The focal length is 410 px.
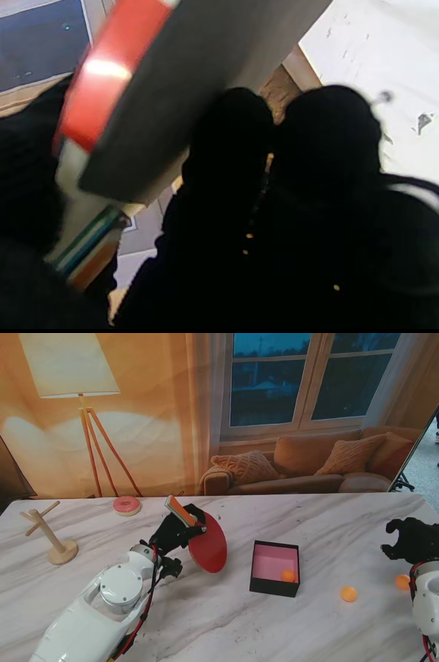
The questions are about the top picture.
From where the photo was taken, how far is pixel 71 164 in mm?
70

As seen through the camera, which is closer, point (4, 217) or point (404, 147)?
point (4, 217)

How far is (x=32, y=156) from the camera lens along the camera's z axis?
0.065 metres

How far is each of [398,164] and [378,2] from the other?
5.51 inches

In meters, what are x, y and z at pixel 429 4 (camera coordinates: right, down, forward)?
(0.132, -0.105, 0.294)

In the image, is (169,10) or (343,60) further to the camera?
(343,60)

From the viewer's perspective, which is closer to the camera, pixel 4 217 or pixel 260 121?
pixel 4 217

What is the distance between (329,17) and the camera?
0.417 m

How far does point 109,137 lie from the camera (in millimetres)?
71

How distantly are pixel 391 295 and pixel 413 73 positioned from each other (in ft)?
0.928

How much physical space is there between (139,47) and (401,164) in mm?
367

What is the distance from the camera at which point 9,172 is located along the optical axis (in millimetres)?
62

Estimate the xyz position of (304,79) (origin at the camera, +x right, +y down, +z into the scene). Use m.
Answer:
(0.108, -0.113, 0.572)

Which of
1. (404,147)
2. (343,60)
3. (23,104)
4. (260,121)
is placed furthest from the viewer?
(23,104)

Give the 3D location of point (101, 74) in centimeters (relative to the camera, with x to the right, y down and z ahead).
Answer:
(-2.0, -1.5, 6.7)

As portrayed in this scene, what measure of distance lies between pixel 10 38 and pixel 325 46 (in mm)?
554

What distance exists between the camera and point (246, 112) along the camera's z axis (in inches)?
4.18

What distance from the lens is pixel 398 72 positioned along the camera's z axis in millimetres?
352

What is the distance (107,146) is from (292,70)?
54.5 centimetres

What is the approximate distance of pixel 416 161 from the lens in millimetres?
374

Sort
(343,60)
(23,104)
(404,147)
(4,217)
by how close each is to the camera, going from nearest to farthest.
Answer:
1. (4,217)
2. (404,147)
3. (343,60)
4. (23,104)

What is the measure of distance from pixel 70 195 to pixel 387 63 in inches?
13.36

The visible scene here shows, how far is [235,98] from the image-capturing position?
0.107m
